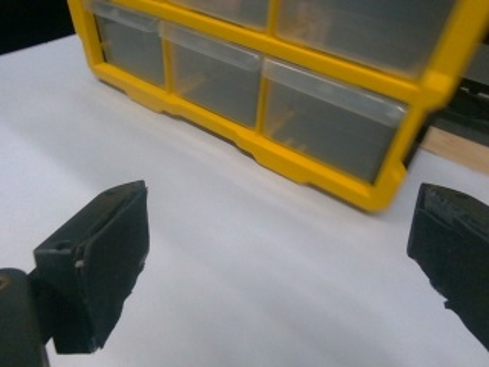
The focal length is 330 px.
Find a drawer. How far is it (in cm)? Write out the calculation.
Position in the image: (330, 120)
Opposite edges: (266, 101), (390, 144)
Apparent size = √((390 - 266)² + (144 - 101)²) = 131 px
Actual size ≈ 11.0 cm
Depth = focal length × actual size / apparent size = 330 × 11.0 / 131 = 27.7 cm
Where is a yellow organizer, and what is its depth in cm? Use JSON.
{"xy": [314, 78], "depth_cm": 25.0}
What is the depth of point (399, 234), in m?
0.279
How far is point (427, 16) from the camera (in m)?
0.197
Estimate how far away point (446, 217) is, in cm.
7.9
